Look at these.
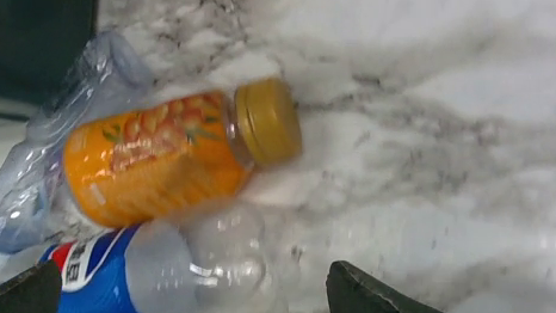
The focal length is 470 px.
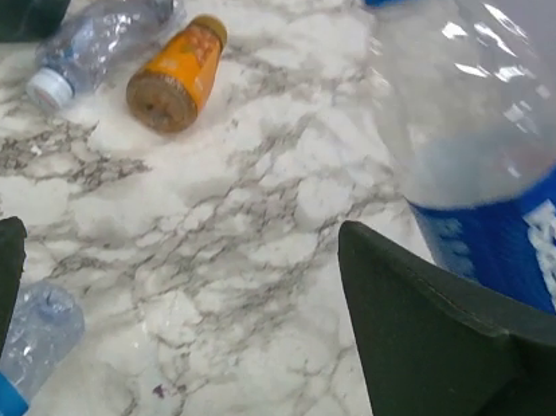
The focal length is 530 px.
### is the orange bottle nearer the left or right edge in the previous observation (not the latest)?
Left.

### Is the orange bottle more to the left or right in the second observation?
Left.

